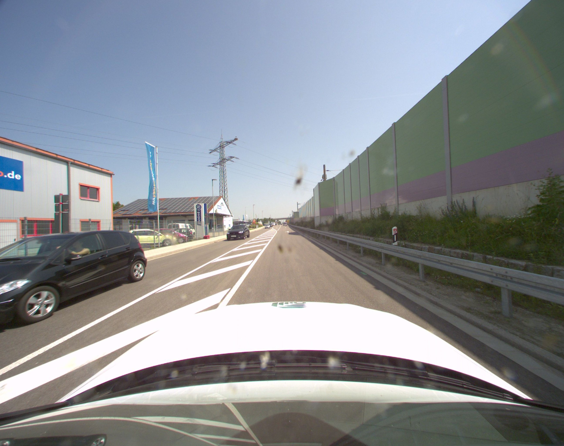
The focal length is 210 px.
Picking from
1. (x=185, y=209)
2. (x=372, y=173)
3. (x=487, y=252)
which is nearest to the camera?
(x=487, y=252)

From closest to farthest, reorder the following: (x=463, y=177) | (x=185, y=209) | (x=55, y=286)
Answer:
(x=55, y=286)
(x=463, y=177)
(x=185, y=209)

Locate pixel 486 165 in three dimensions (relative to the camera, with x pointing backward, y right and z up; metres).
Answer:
(-6.69, 6.37, 1.76)

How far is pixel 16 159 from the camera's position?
14176mm

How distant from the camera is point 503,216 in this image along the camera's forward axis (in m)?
6.16

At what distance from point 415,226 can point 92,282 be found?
35.7ft

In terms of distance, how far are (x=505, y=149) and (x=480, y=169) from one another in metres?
0.87

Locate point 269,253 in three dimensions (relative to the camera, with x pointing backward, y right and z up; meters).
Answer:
(-10.82, -0.83, -1.60)

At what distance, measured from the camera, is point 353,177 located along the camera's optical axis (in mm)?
19074

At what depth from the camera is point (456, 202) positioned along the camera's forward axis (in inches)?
310

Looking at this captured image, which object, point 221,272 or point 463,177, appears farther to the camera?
point 463,177

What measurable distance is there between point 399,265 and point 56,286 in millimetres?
8894

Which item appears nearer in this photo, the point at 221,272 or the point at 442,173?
the point at 221,272

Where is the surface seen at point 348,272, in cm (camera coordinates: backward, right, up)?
(-637, 188, -151)

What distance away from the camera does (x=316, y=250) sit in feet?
38.5

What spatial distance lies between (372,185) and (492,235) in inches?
398

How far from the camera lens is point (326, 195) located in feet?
90.3

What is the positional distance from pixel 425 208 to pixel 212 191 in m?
24.4

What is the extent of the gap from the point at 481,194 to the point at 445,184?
1660 millimetres

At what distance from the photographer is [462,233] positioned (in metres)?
6.42

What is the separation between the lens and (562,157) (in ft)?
16.0

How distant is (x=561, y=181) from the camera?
496 centimetres

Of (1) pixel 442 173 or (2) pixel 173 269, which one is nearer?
(2) pixel 173 269
